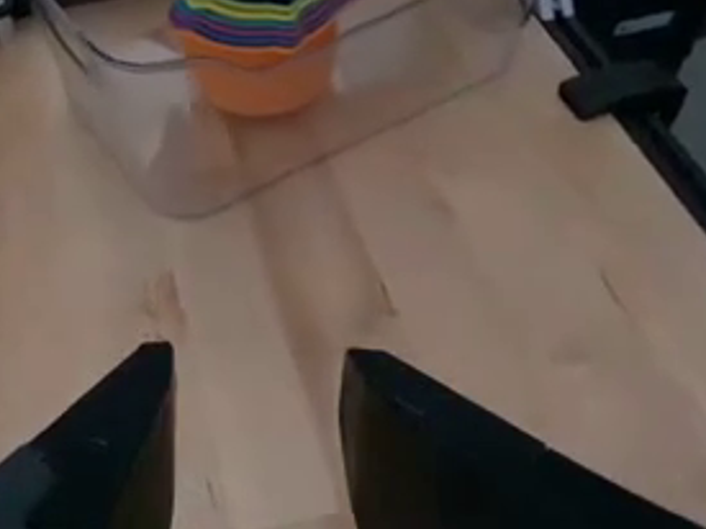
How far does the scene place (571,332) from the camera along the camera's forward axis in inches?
15.07

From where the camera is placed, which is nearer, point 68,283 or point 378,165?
point 68,283

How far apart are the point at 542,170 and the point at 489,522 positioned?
15.18 inches

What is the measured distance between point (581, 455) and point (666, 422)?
3.9 cm

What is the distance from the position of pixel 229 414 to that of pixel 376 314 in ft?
0.266

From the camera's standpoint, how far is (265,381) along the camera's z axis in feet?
1.174

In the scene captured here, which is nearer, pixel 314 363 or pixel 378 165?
pixel 314 363

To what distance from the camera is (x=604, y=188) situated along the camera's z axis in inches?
17.11

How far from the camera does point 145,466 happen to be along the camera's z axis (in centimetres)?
7.4

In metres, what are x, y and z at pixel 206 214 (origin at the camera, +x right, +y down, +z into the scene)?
(-0.074, -0.025, 0.411)

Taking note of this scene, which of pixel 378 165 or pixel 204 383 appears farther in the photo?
pixel 378 165

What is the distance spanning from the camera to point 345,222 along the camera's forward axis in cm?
41.3

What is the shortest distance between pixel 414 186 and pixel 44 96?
0.218 meters

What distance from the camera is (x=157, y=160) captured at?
42.3 centimetres

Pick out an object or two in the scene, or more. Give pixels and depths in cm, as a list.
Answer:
- basket (396, 83): 46.4 cm

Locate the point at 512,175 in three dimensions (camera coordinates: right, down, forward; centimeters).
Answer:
(7.7, -4.5, 43.6)

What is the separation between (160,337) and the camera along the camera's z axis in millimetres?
367

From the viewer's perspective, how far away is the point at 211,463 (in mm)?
333
